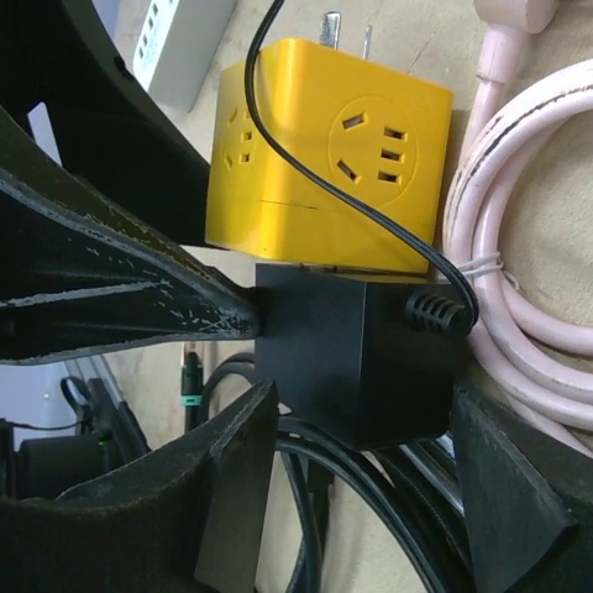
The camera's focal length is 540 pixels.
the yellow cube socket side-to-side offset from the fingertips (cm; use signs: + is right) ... -0.2
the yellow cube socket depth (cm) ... 14.6
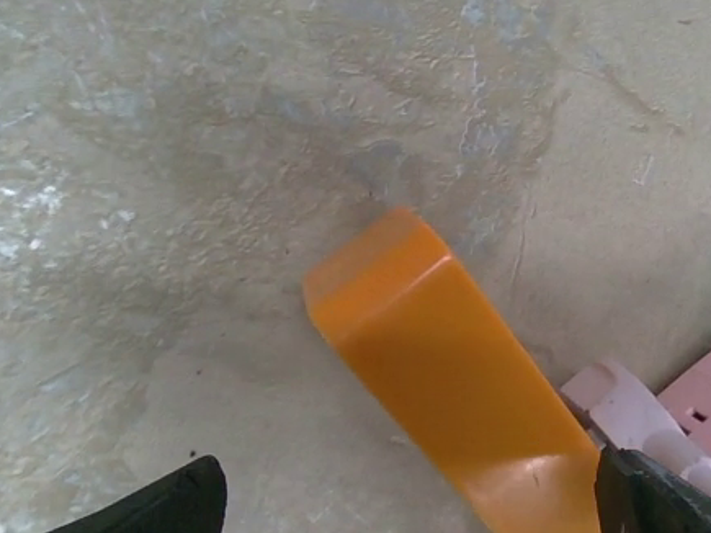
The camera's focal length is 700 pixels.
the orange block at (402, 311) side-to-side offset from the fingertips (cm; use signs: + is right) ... -0.3
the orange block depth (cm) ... 14.1
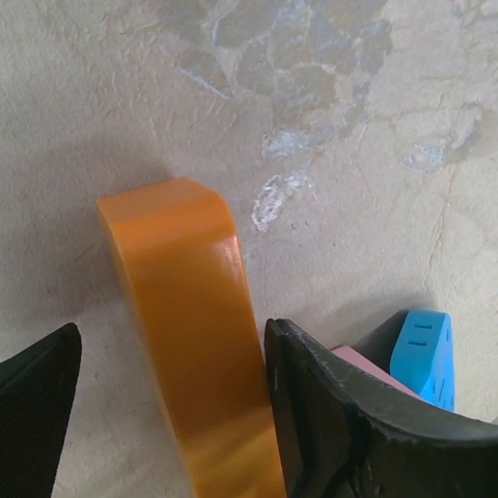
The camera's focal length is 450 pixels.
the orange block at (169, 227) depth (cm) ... 11.4
